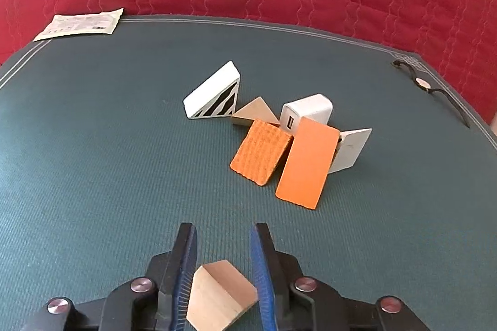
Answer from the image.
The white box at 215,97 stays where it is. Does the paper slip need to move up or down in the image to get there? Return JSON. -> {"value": "down"}
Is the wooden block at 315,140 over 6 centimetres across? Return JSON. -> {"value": false}
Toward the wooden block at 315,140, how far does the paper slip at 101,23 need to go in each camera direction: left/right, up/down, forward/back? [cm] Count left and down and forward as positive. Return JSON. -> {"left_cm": -27.0, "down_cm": 21.4, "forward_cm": -22.0}
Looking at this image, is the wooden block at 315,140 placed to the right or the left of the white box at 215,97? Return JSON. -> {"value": "right"}
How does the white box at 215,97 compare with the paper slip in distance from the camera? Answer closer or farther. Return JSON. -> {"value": "closer"}
